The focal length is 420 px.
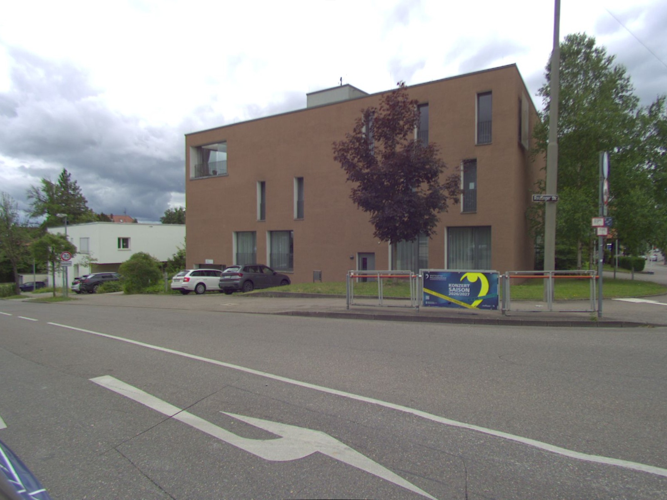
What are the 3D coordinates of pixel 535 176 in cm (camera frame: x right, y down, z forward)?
(1248, -444, 2572)

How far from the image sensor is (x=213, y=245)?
29.9 m

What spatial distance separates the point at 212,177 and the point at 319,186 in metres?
9.43

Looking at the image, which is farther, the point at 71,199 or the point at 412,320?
the point at 71,199

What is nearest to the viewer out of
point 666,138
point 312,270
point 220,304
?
point 220,304

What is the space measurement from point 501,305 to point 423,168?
294 inches

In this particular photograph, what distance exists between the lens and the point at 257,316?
12.9 meters

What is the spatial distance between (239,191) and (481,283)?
21.5 metres

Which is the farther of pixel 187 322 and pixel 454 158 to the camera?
pixel 454 158

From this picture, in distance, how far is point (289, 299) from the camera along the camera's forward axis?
16.7 m

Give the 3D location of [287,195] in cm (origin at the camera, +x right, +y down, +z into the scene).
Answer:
(-292, -333, 2624)

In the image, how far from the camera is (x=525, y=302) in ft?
40.6

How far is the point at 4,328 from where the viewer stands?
1207 cm

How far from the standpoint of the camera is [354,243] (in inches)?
932

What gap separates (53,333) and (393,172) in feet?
38.0

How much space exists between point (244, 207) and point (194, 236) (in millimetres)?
5465

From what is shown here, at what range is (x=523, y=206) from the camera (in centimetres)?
2165

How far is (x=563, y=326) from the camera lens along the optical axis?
8.99m

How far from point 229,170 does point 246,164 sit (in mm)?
1682

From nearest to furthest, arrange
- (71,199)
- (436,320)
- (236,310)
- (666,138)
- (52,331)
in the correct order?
(436,320) → (52,331) → (236,310) → (666,138) → (71,199)

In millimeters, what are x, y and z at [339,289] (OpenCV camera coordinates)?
(232, 1524, 16561)

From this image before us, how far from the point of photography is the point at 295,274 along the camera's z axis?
85.2ft

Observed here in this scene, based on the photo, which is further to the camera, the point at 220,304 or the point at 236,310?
the point at 220,304
